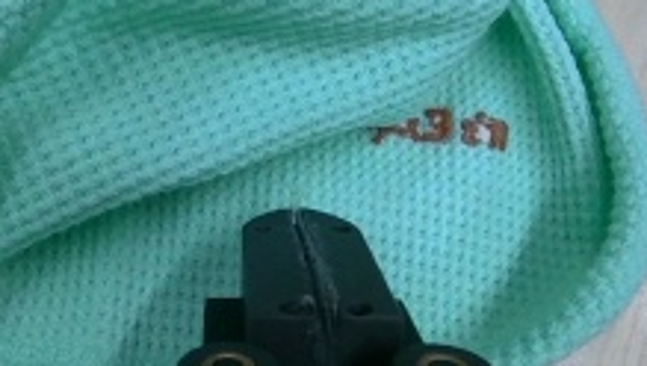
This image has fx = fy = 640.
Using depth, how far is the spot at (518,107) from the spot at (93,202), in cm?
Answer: 8.6 centimetres
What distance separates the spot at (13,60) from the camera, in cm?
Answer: 7.5 centimetres
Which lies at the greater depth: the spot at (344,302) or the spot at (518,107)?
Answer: the spot at (518,107)
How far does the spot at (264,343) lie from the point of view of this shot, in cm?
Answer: 7.5 centimetres
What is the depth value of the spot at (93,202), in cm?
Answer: 8.3 centimetres
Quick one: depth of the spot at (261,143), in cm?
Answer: 9.2 centimetres
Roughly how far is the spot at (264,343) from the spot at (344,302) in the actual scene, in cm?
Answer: 1.1 centimetres
